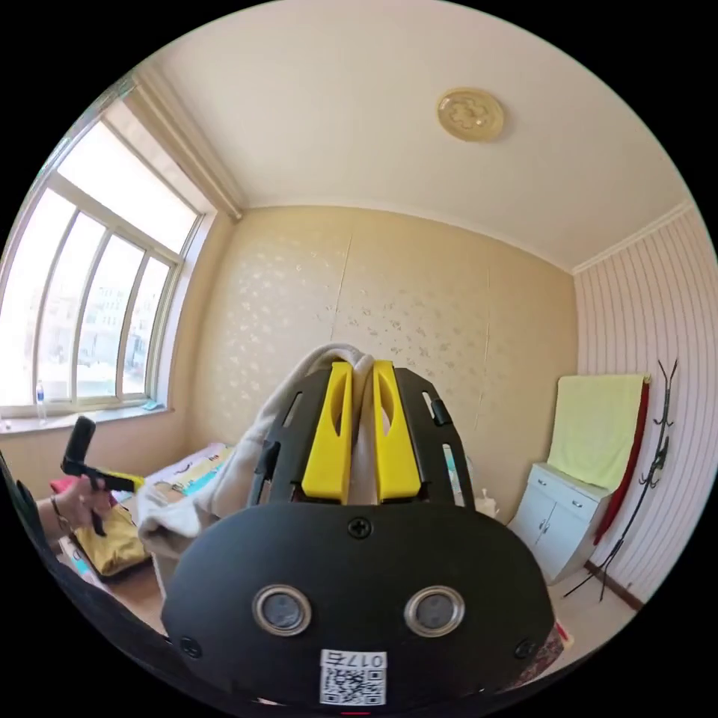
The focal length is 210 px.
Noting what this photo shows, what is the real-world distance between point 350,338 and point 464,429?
4.102 feet

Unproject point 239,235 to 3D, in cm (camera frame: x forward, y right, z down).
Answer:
(184.6, -132.3, -145.1)

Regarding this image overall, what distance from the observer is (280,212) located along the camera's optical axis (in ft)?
6.074

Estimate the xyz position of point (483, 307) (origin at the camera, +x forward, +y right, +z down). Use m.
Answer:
(1.681, 1.137, -0.540)

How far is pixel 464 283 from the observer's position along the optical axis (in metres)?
1.702

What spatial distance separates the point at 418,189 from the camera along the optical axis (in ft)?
4.871

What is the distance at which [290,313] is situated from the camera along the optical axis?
1.785 meters

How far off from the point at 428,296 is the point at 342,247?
0.910 meters

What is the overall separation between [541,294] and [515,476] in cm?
188.4

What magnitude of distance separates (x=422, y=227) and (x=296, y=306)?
144.0 centimetres

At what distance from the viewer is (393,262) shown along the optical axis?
1.757 meters

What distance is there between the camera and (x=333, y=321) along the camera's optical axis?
1.762 m

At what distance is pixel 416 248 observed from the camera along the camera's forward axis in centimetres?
174.9

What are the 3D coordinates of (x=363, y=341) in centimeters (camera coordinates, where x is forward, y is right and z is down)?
(173.6, 4.1, -20.6)

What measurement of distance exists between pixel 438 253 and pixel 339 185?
3.892 feet

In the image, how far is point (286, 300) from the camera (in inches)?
70.56

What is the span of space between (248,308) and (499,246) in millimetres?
2607

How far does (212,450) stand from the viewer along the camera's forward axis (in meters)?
1.558
